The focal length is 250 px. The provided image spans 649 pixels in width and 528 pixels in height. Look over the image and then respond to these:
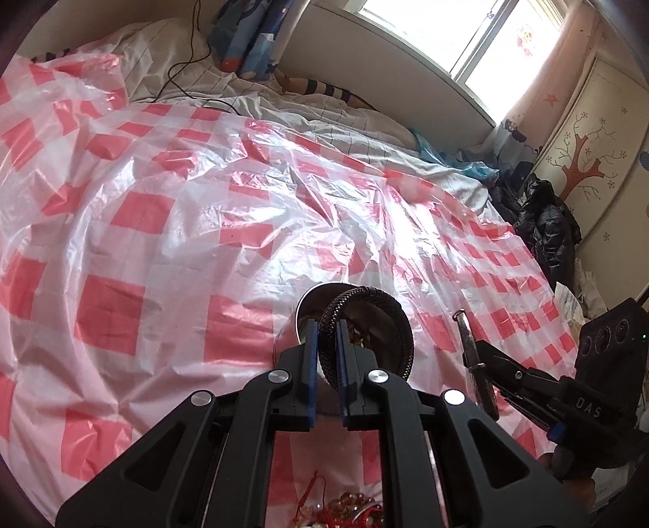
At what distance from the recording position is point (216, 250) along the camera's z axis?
0.692 ft

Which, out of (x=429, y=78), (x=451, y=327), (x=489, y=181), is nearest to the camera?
(x=451, y=327)

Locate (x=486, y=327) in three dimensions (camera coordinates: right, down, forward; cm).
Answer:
(25.6, 9.9, 32.1)

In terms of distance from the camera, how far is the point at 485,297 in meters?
0.380

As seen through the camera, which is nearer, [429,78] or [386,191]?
[386,191]

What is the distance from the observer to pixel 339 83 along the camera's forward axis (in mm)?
800

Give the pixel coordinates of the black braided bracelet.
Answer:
(366, 325)

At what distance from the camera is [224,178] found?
0.300 m

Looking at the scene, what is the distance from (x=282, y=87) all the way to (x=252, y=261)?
74.5cm

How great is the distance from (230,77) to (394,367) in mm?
761

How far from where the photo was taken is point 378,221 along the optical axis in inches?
15.29

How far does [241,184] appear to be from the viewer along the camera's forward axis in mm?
311

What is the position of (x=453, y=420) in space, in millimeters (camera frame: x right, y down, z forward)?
(38, 45, 55)

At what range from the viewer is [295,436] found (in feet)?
0.468

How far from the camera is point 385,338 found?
0.166 metres

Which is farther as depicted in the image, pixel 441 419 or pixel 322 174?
pixel 322 174

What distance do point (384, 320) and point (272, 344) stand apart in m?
0.087

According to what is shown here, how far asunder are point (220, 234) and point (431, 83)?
1144 mm
